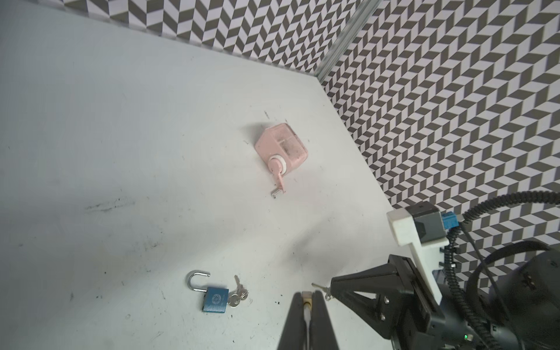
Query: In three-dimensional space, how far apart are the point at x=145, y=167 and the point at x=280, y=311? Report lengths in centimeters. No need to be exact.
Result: about 25 cm
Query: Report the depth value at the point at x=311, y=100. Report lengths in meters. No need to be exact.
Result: about 0.59 m
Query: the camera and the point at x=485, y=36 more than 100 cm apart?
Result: no
